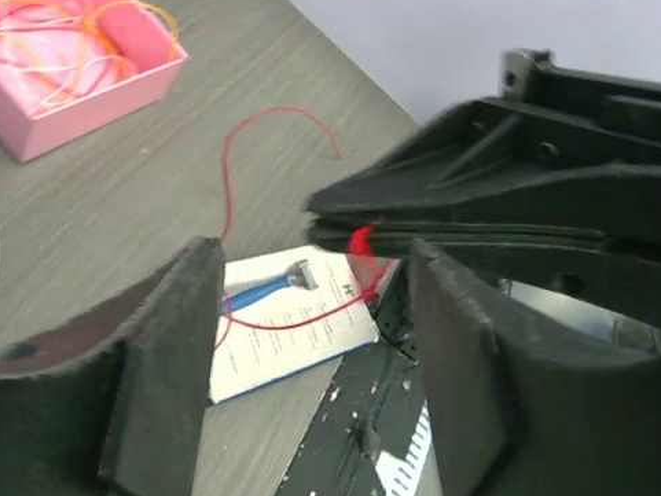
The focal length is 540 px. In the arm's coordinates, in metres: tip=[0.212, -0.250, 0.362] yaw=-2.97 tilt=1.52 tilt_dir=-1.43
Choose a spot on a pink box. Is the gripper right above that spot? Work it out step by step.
Pink box: pixel (28, 132)
Where the gripper would land: (74, 451)
Error right in the picture: about -0.102 m
Error up in the picture: about 0.217 m
Picture right, in the arm's axes = (cos(yaw), sin(yaw)) = (cos(-2.97), sin(-2.97)) = (-0.985, -0.171)
Picture up, in the arm's axes = (-sin(yaw), cos(yaw)) = (0.171, -0.985)
Move = error right * picture right + error up * picture up = -0.102 * (-0.985, -0.171) + 0.217 * (0.171, -0.985) = (0.138, -0.196) m
Target = tip + move = (0.212, -0.250) + (0.138, -0.196) = (0.350, -0.446) m
Length of the move = sqrt(0.138^2 + (-0.196)^2) = 0.240 m
Lined up (within 0.02 m)? 0.240 >= 0.02, so no
